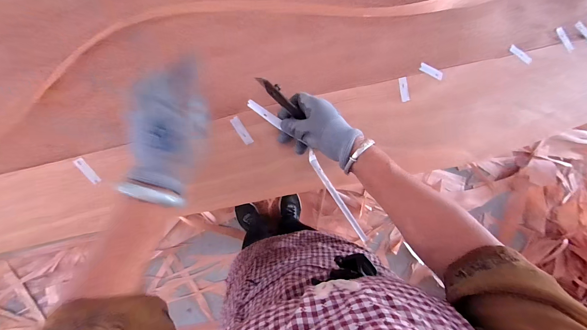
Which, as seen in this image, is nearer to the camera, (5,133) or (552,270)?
(5,133)

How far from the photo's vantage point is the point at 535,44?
0.47m

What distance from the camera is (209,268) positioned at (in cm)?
117.2

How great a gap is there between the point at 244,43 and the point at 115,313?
371 mm

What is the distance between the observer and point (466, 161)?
1.533ft

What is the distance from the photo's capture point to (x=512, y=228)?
1379 millimetres

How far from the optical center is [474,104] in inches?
17.91

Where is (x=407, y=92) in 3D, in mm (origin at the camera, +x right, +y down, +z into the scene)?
(190, -122, 429)

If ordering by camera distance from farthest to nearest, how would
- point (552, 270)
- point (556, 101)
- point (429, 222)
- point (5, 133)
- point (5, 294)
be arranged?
point (552, 270) > point (5, 294) > point (556, 101) > point (5, 133) > point (429, 222)

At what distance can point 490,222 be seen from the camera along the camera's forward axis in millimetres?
1390

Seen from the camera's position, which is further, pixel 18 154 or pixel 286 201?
pixel 286 201

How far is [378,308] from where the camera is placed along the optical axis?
207 millimetres

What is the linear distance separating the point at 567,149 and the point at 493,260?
1718 millimetres

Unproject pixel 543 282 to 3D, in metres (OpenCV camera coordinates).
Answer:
(0.226, 0.106, 0.233)

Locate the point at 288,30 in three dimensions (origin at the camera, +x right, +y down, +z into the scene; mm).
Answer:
(-8, -212, 406)

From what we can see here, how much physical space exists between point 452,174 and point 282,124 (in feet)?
4.14

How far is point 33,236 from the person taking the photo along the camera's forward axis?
1.236 ft

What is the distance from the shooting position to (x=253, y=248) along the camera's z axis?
0.73 meters

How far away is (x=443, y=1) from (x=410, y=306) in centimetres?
46.6

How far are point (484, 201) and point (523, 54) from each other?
3.826ft

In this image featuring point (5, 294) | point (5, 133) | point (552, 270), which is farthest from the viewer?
point (552, 270)

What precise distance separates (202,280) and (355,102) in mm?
1094

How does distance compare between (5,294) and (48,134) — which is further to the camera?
(5,294)
